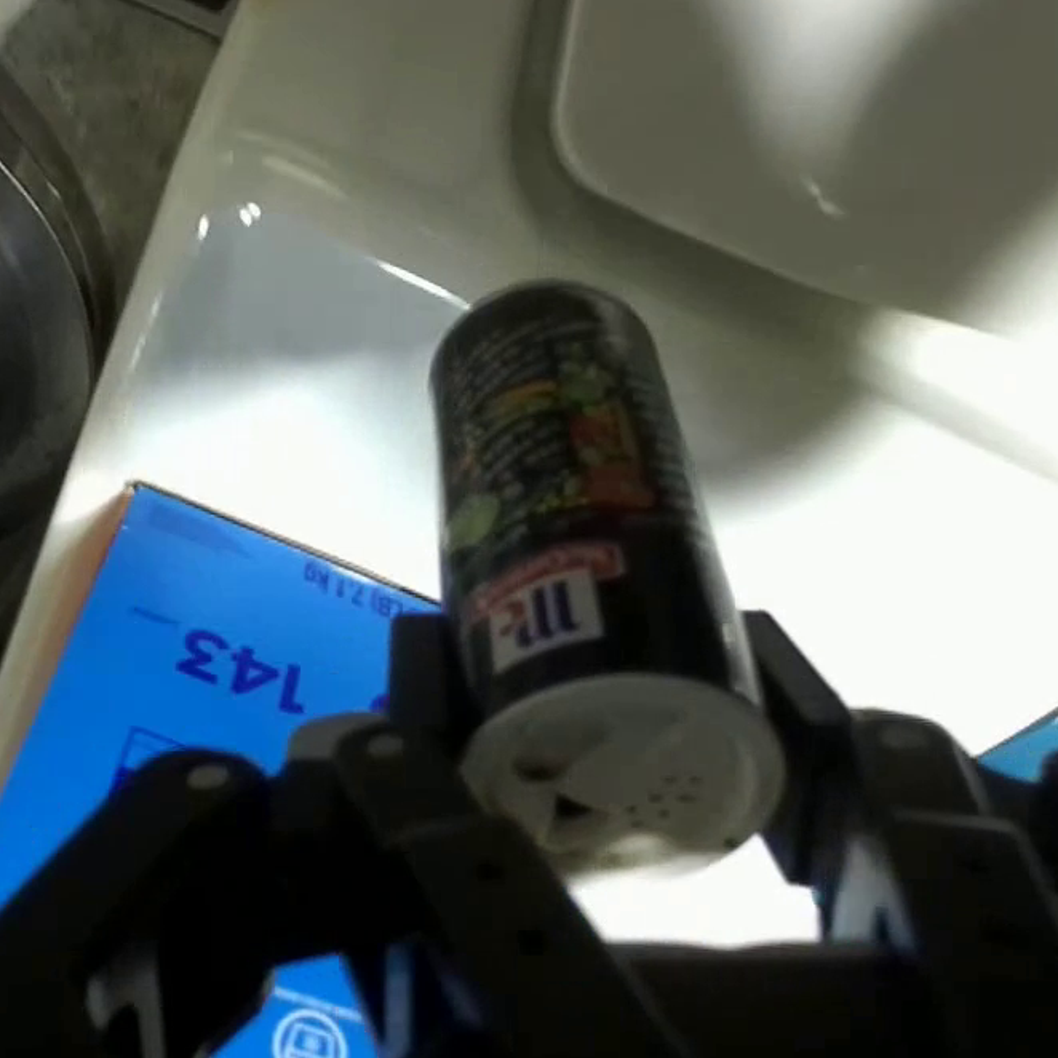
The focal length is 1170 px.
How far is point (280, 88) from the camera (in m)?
0.31
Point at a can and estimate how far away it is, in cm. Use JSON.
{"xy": [624, 755], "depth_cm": 13.7}
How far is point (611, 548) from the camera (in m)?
0.15
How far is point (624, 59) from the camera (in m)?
0.31
